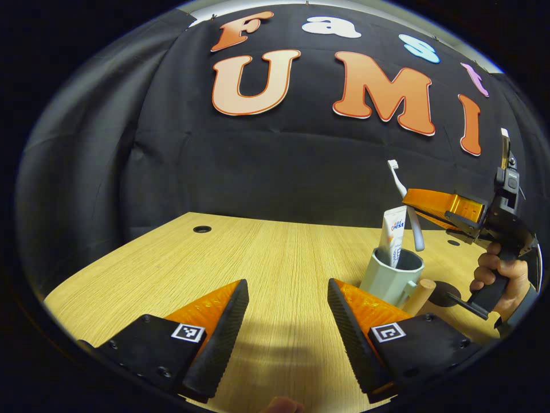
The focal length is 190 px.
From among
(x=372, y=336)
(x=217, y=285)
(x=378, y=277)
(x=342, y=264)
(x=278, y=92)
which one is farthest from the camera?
(x=278, y=92)

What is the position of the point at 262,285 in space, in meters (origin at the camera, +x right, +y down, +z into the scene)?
(-0.023, 0.147, 0.276)

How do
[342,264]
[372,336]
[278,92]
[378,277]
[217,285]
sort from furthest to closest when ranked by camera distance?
[278,92], [342,264], [217,285], [378,277], [372,336]

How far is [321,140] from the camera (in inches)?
19.98

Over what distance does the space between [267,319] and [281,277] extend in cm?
11.0

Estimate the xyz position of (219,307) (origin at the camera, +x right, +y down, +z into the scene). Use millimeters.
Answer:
(-37, 73, 98)

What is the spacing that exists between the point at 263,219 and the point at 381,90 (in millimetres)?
651

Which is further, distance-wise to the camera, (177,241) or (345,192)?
(345,192)

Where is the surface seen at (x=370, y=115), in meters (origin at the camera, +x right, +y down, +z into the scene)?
(0.291, -0.325, 0.448)

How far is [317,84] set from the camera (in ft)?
1.456

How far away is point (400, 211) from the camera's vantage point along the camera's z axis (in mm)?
185

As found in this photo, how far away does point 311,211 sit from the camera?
0.587m

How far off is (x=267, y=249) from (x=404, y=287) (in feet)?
1.005

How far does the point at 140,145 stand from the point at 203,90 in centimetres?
32.8

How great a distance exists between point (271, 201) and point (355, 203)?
0.905 ft

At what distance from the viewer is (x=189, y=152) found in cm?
59.1

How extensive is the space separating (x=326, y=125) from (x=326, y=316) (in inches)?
21.31

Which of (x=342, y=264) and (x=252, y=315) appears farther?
(x=342, y=264)

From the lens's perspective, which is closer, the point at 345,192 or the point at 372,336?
the point at 372,336

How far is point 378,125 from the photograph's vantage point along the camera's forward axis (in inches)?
17.89

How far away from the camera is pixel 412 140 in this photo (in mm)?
442

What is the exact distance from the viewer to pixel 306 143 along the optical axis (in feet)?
1.705

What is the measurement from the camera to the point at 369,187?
20.77 inches
